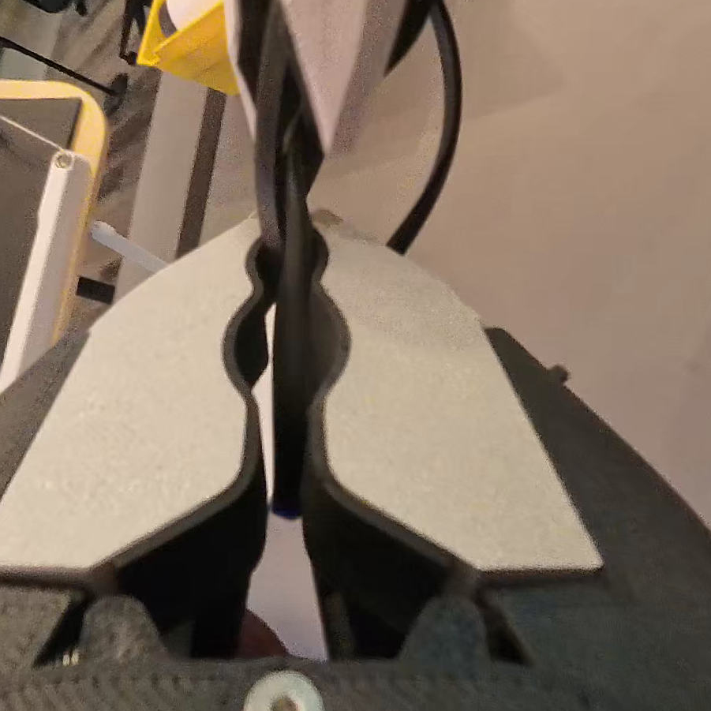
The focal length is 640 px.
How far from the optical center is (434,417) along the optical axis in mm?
83

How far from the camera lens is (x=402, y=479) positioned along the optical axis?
0.075 metres

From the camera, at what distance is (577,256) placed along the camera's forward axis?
0.315 metres

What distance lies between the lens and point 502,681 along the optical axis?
0.056 meters

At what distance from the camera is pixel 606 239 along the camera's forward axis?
305mm

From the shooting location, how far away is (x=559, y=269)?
32.0 cm

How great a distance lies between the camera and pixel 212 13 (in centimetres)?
45.1

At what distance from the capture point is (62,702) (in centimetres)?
5.2
